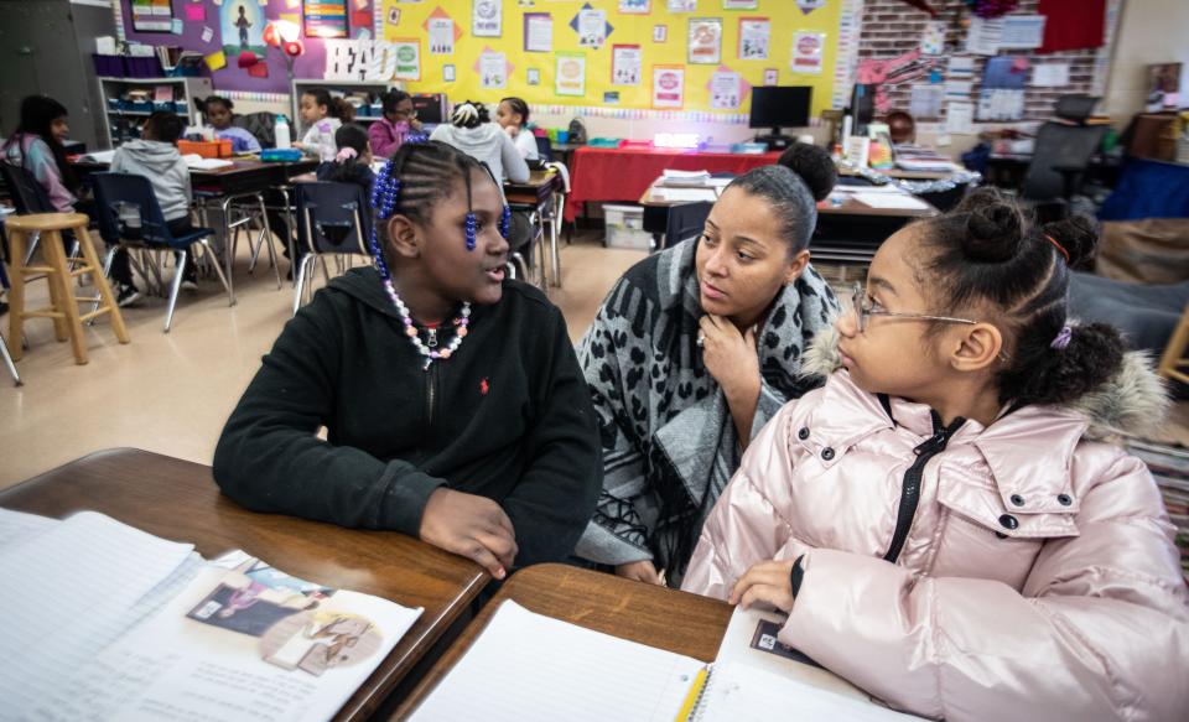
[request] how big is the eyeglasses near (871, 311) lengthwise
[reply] 14.6 centimeters end to end.
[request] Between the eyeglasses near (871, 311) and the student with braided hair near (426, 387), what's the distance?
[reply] About 55.9 centimeters.
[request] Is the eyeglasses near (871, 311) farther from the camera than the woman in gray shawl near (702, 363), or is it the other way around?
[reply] The woman in gray shawl is the more distant one.
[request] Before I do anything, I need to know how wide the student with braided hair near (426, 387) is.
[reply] 44.0 centimeters wide.
